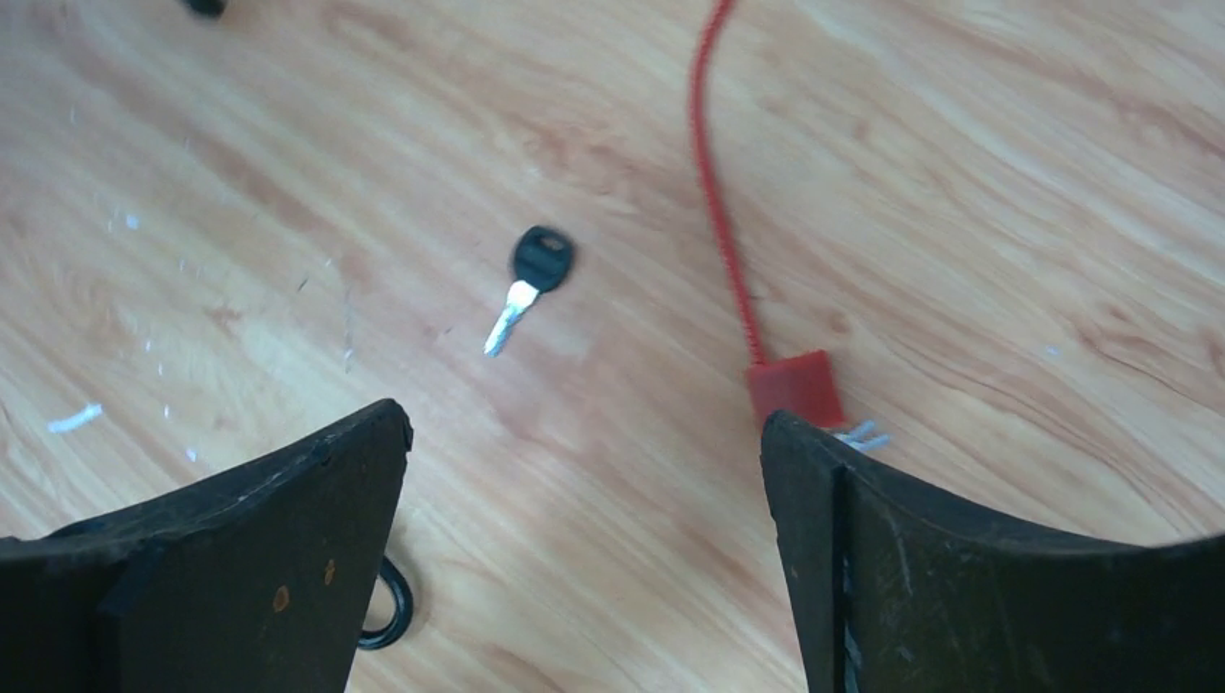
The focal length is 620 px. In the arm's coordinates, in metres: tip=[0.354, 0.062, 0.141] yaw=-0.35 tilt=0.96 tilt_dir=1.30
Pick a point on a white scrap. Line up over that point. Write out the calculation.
White scrap: pixel (91, 412)
Going straight down, the gripper lands at: (630, 404)
Gap right in the image ≈ -0.281 m
Gap up in the image ≈ -0.003 m
Image right, in the arm's axes = (cos(yaw), sin(yaw)) = (cos(-0.35), sin(-0.35)) = (0.939, -0.343)
Image up, in the arm's axes = (-sin(yaw), cos(yaw)) = (0.343, 0.939)
Move = gap right · image right + gap up · image up = -0.281 · (0.939, -0.343) + (-0.003) · (0.343, 0.939) = (-0.265, 0.094) m
Goal = tip + move = (0.354, 0.062) + (-0.265, 0.094) = (0.089, 0.156) m
Length of the move = √((-0.265)² + 0.094²) = 0.281 m
Lined up to begin with (within 0.02 m)? 0.281 ≥ 0.02, so no
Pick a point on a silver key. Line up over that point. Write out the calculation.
Silver key: pixel (520, 296)
Going straight down, the gripper lands at: (630, 404)
Gap right in the image ≈ -0.049 m
Gap up in the image ≈ 0.049 m
Image right, in the arm's axes = (cos(yaw), sin(yaw)) = (cos(-0.35), sin(-0.35)) = (0.939, -0.343)
Image up, in the arm's axes = (-sin(yaw), cos(yaw)) = (0.343, 0.939)
Move = gap right · image right + gap up · image up = -0.049 · (0.939, -0.343) + 0.049 · (0.343, 0.939) = (-0.029, 0.063) m
Goal = tip + move = (0.354, 0.062) + (-0.029, 0.063) = (0.325, 0.125) m
Length of the move = √((-0.029)² + 0.063²) = 0.069 m
Lined up to begin with (within 0.02 m)? 0.069 ≥ 0.02, so no
